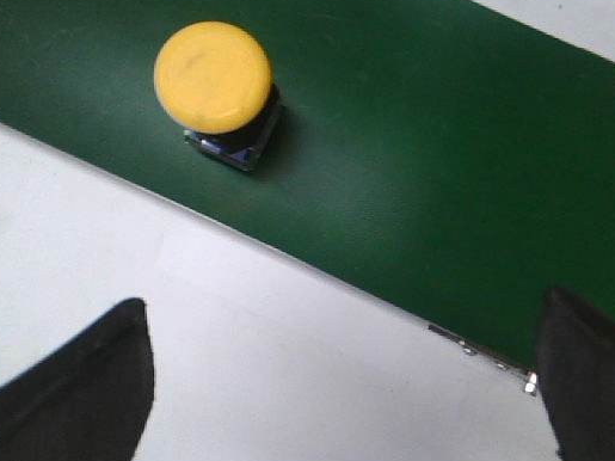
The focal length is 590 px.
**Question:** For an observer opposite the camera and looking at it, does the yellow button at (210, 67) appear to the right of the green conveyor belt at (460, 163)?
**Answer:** yes

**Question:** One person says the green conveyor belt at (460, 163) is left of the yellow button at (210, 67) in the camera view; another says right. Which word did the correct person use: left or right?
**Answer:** right

